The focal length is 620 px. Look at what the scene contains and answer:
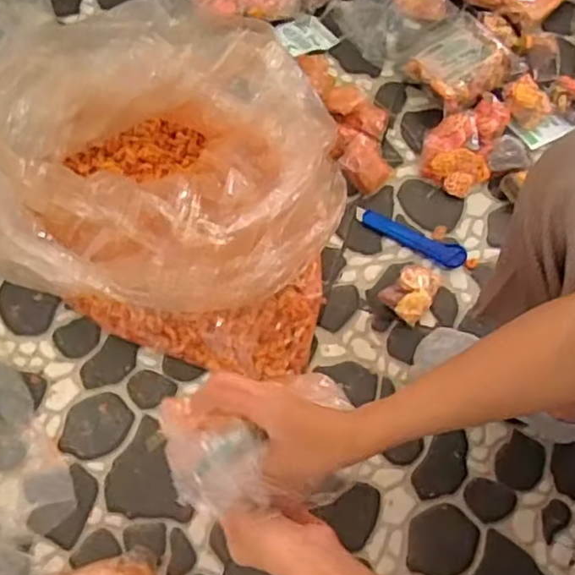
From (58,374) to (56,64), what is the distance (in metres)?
0.342

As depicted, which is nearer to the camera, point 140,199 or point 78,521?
point 140,199

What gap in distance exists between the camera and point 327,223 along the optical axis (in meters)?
0.679

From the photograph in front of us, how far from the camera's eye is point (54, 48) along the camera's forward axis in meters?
0.689

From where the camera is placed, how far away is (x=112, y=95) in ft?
2.267

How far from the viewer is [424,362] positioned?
0.694m

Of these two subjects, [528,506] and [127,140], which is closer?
[528,506]

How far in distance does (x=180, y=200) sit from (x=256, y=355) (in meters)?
0.207

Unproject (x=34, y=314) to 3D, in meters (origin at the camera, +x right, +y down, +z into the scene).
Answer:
(-0.296, 0.032, 0.801)

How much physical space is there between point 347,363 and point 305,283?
0.105m

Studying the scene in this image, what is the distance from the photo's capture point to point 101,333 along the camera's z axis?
768 mm

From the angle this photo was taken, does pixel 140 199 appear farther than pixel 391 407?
Yes

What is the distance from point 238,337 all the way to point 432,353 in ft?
0.719

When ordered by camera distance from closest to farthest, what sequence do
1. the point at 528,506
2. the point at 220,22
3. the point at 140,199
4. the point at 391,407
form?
the point at 391,407 < the point at 140,199 < the point at 528,506 < the point at 220,22

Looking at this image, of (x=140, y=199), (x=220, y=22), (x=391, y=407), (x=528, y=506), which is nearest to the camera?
(x=391, y=407)

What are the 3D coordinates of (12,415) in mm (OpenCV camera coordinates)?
(-291, 139, 729)

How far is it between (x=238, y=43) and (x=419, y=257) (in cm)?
32.6

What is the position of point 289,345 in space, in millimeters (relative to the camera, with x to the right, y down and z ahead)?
(7, 65, 710)

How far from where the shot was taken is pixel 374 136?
0.815 meters

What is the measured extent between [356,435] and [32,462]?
42.0 cm

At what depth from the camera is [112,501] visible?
27.55 inches

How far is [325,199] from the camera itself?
70.7 centimetres

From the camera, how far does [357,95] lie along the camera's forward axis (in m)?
0.815
